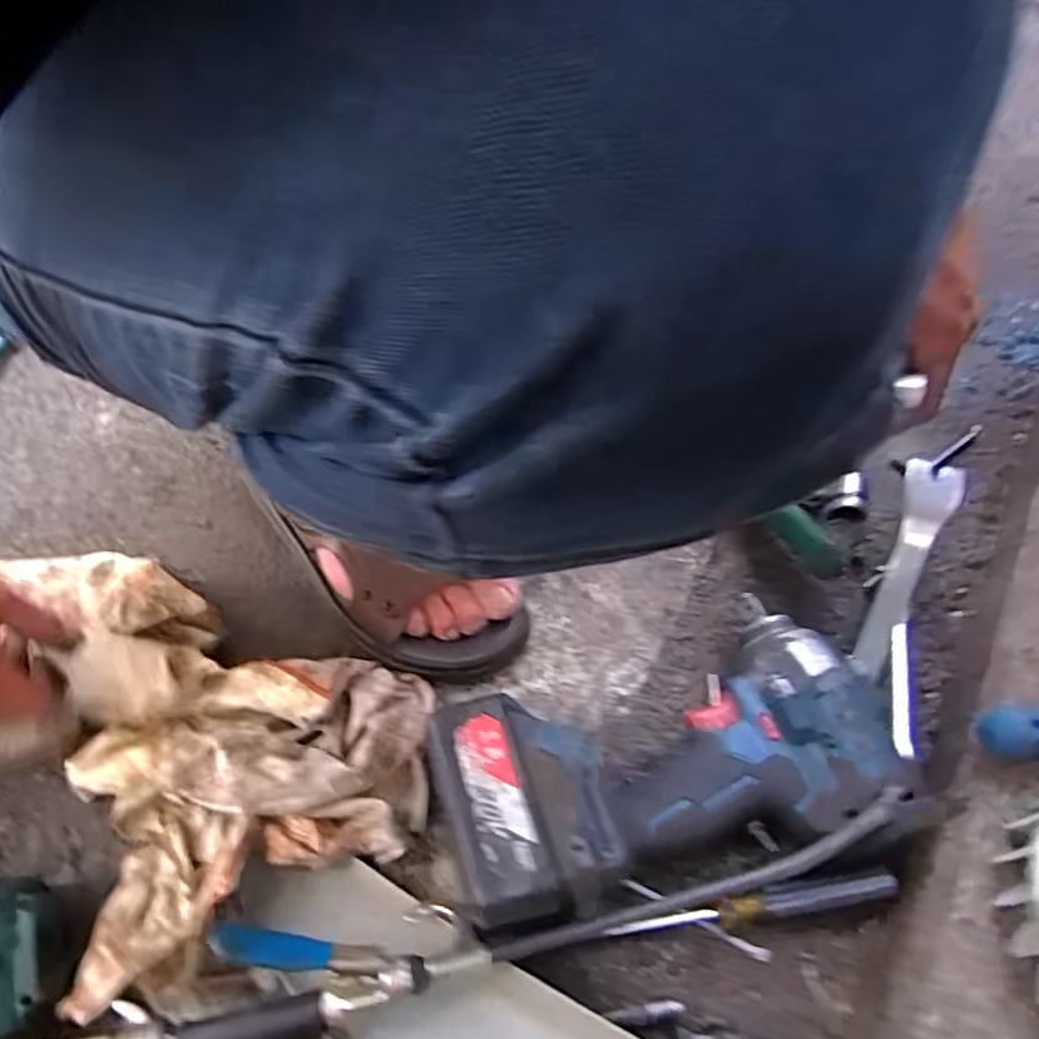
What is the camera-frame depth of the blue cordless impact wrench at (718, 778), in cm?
41.3
